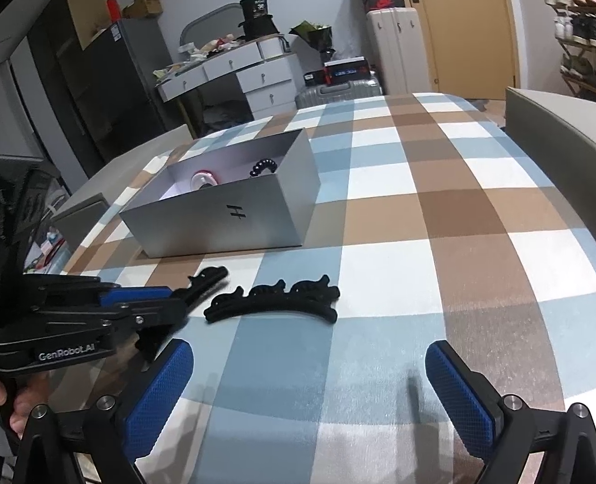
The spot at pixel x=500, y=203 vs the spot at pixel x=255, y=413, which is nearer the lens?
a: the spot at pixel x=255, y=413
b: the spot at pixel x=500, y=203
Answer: a
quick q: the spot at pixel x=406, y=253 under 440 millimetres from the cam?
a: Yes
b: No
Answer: a
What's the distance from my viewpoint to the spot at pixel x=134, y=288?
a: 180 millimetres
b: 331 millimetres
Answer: a
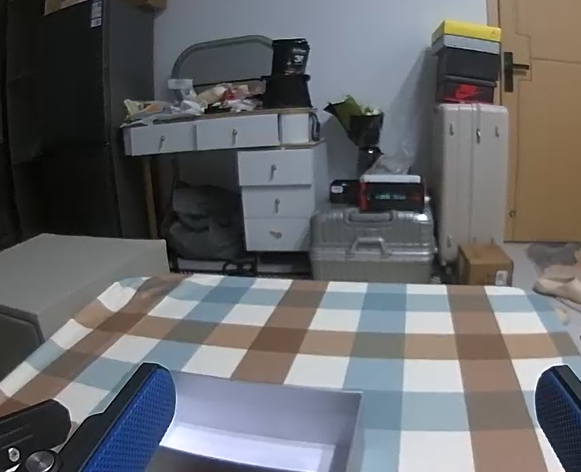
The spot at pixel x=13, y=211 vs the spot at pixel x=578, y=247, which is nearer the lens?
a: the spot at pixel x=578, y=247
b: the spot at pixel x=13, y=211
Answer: a
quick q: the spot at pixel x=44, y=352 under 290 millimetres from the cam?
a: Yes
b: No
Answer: b
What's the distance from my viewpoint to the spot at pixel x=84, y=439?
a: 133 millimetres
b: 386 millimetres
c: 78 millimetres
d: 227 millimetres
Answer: c
